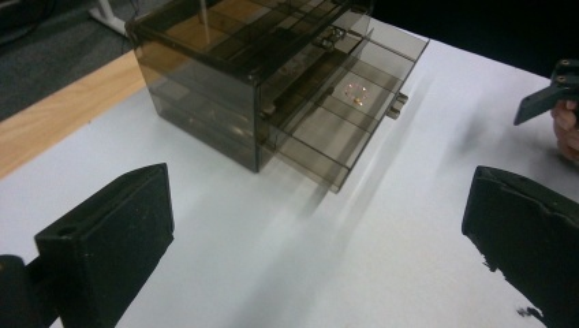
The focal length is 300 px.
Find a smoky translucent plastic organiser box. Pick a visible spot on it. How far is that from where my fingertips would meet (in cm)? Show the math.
Where the fingertips would meet: at (316, 181), depth ≈ 11.2 cm
Smoky translucent plastic organiser box: at (273, 78), depth ≈ 21.9 cm
Forward = object depth − fingertip depth = 21.9 − 11.2 = 10.7 cm
Right of the fingertips ≈ -2.1 cm
Down from the fingertips ≈ -7.0 cm
Straight-line distance = √(forward² + right² + down²) = √(10.7² + (-2.1)² + (-7.0)²) = 13.0 cm
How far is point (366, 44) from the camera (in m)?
0.375
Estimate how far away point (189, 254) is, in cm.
23.0
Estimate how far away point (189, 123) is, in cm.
28.8
